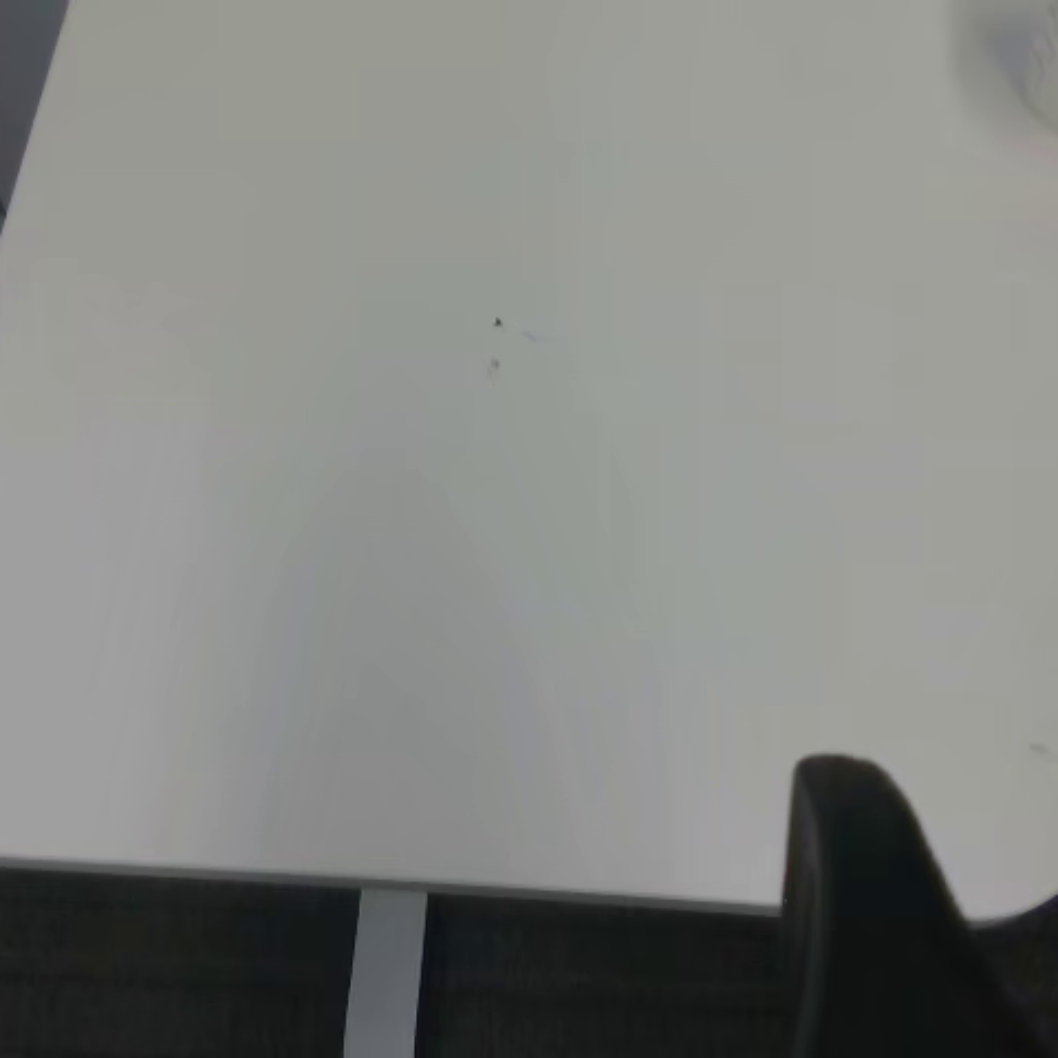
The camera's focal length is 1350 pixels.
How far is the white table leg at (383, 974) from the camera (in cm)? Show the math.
Actual size ≈ 5.7 cm
Edge pixels: (353, 971), (419, 978)
Apparent size = sqrt((419 - 353)^2 + (978 - 971)^2) = 66 px
Depth = focal length * actual size / apparent size = 1350 * 5.7 / 66 = 116.6 cm
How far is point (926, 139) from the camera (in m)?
0.602
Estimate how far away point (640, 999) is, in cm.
117.3
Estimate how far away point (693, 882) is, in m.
0.460
